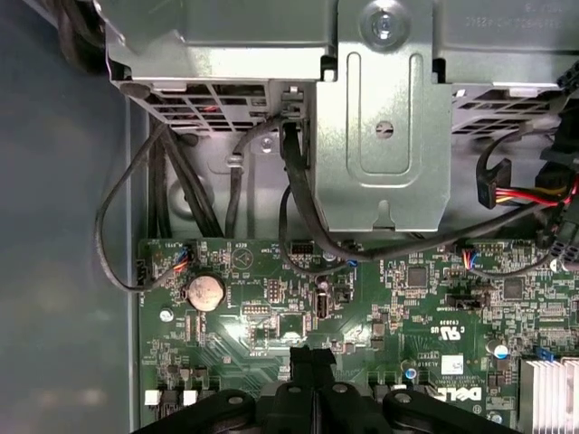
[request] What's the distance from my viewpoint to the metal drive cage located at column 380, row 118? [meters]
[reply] 0.124 metres.
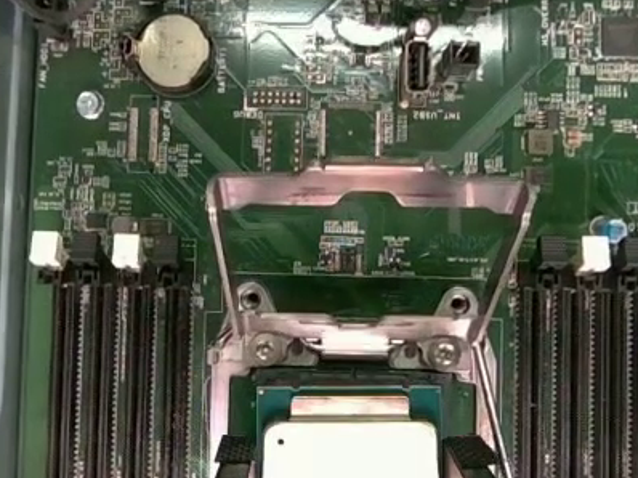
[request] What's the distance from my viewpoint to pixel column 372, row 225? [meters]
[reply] 0.172 metres.
